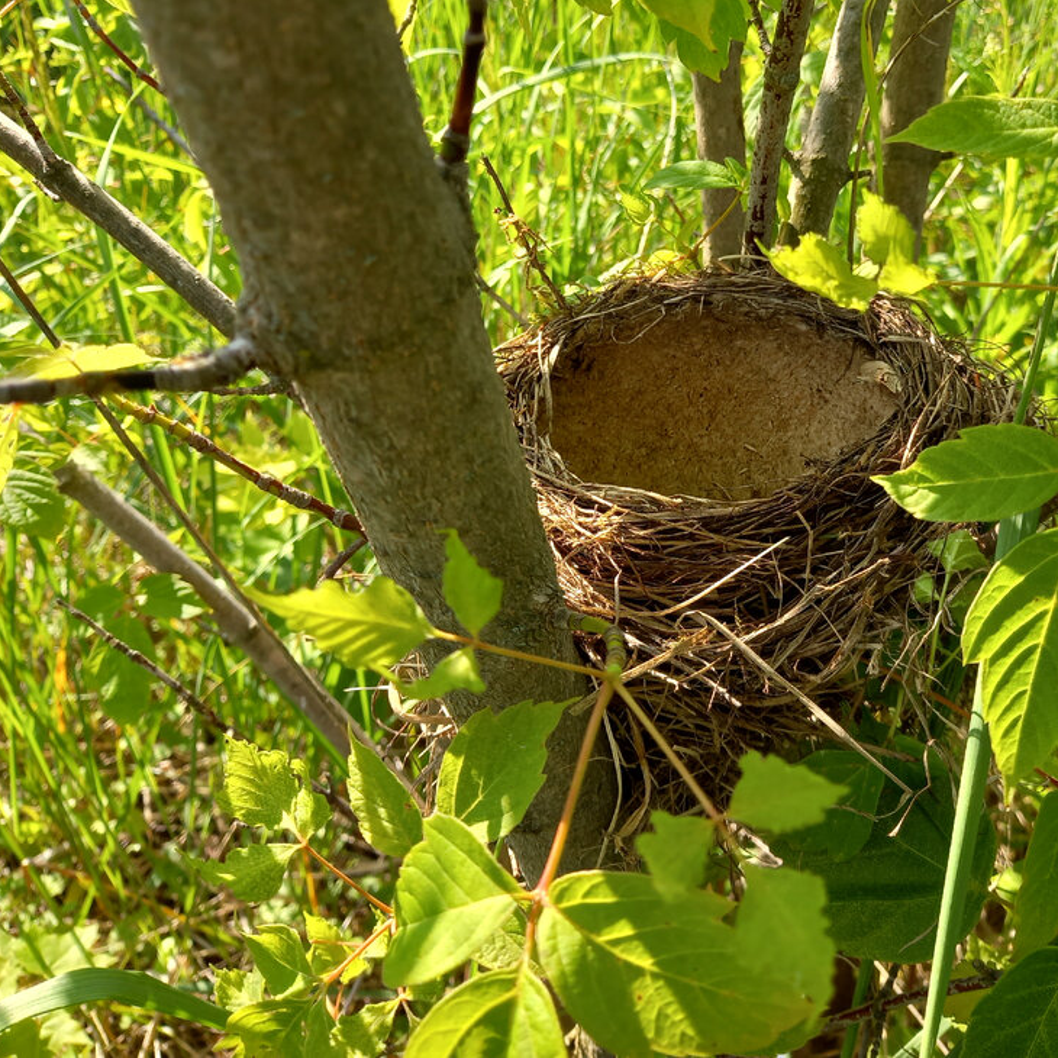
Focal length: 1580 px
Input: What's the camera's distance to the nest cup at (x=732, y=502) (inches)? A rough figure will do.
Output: 15 in.
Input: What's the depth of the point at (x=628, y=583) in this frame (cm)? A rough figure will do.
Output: The depth is 35 cm.
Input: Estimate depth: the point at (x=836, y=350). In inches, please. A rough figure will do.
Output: It's roughly 17 in from the lens.
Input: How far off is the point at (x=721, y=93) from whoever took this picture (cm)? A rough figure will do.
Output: Somewhere near 43 cm.
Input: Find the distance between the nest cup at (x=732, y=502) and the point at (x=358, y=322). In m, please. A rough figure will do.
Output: Estimated: 0.17 m.
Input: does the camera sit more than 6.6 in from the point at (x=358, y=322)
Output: yes
